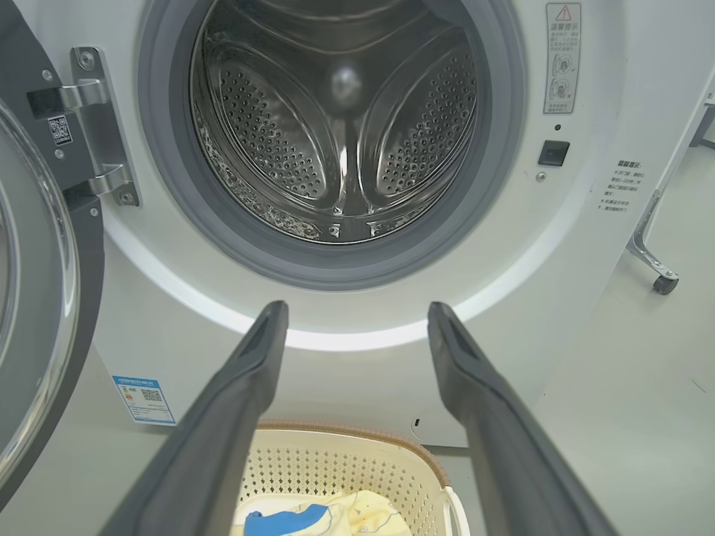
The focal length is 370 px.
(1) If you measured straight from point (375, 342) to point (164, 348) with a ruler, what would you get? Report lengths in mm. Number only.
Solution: 260
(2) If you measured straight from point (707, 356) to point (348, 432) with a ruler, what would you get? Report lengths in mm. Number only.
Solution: 862
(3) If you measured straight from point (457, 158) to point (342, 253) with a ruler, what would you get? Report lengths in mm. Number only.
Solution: 156
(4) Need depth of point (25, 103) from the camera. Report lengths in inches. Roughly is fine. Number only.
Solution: 9
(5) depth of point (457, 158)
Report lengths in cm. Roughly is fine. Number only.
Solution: 36
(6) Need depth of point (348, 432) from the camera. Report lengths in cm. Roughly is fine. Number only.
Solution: 45
